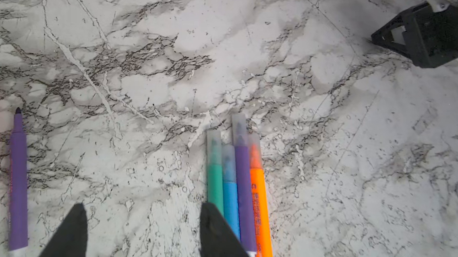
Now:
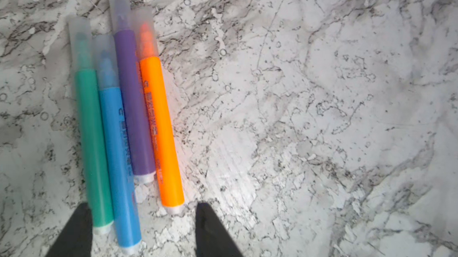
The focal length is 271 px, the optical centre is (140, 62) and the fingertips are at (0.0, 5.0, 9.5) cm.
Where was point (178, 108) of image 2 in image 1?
[270, 210]
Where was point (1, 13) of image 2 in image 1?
[166, 113]
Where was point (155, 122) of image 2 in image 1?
[259, 215]
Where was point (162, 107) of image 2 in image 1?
[264, 206]
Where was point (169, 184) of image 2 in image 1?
out of view
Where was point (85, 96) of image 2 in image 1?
[216, 184]
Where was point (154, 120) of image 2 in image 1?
[258, 214]
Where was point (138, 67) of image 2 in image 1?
[250, 173]
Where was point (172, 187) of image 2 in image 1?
out of view
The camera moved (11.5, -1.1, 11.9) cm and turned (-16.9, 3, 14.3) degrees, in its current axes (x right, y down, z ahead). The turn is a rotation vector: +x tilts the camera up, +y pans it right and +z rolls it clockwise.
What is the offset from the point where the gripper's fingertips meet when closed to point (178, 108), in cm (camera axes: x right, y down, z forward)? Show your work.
Same point in image 1: (270, 210)
Lens distortion: small
With the camera's turn undone = (270, 210) rotated by (16.9, -3, -14.3) degrees = (262, 87)
Disparity in x = 262 - 178 = 84 px
Pixels from centre = 262 - 140 = 122 px
Depth = (focal length * move right - pixels from centre * move ahead) / disparity = (271 * 11.5 - 122 * 11.9) / 84 = (3116.5 - 1451.8) / 84 = 1664.7 / 84 = 19.8 cm
Right of the camera ≈ 2.8 cm
Down from the camera ≈ 3.2 cm
Offset = (right, down, depth) - fingertips = (2.8, 3.2, 19.8) - (0.0, 5.0, 9.5) = (2.8, -1.8, 10.3) cm
Would the fingertips close on that exact spot? no
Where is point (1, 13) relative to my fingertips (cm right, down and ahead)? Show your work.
Same point in image 1: (166, 113)
Lens distortion: small
With the camera's turn undone = (166, 113) rotated by (16.9, -3, -14.3) degrees = (153, 27)
Disparity in x = 153 - 1 = 152 px
Pixels from centre = 153 - 140 = 13 px
Depth = (focal length * move right - pixels from centre * move ahead) / disparity = (271 * 11.5 - 13 * 11.9) / 152 = (3116.5 - 154.7) / 152 = 2961.8 / 152 = 19.5 cm
Right of the camera ≈ -10.1 cm
Down from the camera ≈ -3.3 cm
Offset = (right, down, depth) - fingertips = (-10.1, -3.3, 19.5) - (0.0, 5.0, 9.5) = (-10.1, -8.3, 10.0) cm
Would the fingertips close on that exact spot? no
